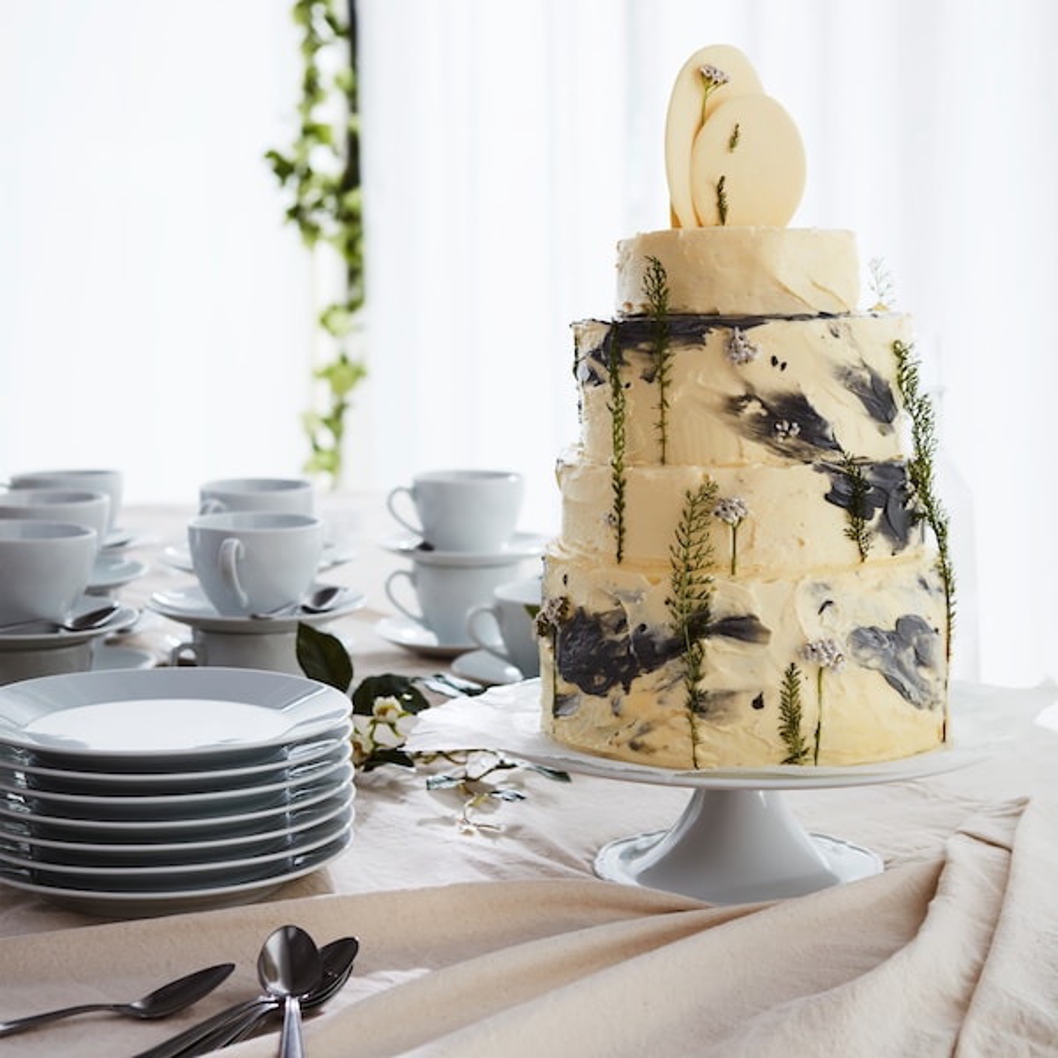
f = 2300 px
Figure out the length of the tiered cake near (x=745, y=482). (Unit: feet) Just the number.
1.2

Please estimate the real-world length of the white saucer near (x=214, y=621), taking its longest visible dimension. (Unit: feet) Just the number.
0.5

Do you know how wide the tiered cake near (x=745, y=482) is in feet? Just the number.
0.6

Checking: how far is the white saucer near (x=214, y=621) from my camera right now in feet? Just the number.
5.2

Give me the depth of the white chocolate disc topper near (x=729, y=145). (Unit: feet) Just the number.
4.0

